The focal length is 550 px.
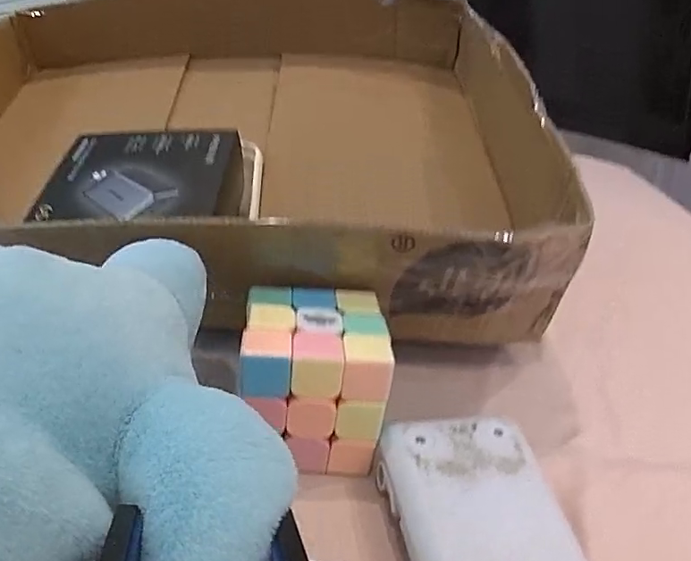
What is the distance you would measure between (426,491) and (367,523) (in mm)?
27

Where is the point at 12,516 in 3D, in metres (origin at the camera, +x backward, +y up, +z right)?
(-0.080, -0.043, -0.059)

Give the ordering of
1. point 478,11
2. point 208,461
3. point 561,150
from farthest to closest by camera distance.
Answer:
point 478,11 → point 561,150 → point 208,461

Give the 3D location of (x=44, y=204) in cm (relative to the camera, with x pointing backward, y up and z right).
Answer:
(-25.5, 4.5, -15.3)

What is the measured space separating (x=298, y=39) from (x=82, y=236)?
14.30 inches

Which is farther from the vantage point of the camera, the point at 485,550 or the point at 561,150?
the point at 561,150

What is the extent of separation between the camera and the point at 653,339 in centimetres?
36.1

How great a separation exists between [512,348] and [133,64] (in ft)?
1.401

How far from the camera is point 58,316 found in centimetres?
11.7

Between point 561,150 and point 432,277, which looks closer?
point 432,277

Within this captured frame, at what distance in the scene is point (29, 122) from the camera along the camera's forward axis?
411 millimetres

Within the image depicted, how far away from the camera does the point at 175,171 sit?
0.277 m

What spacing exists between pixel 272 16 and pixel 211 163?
0.908 ft

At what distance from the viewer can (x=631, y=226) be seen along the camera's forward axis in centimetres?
60.3

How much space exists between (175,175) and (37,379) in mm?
188

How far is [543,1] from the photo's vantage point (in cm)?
112.4

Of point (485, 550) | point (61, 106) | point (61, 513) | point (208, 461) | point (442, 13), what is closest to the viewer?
point (61, 513)

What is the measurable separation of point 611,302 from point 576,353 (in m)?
0.105

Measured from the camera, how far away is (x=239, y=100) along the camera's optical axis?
1.460 feet

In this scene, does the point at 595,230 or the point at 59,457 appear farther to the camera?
the point at 595,230

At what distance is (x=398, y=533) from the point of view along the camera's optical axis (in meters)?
0.193

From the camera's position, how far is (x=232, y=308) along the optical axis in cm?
26.2

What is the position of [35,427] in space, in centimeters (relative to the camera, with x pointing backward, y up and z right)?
(-9.9, -3.0, -6.5)
